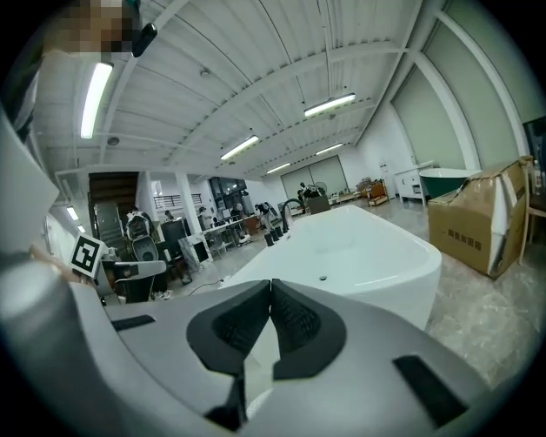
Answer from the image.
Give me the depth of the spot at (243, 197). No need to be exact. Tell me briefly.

Close to 5.1 m.

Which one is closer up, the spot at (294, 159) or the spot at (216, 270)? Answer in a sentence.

The spot at (216, 270) is closest.

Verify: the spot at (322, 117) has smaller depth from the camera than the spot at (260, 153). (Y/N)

Y.

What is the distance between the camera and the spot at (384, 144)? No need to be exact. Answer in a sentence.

The camera is 3.0 m from the spot at (384, 144).

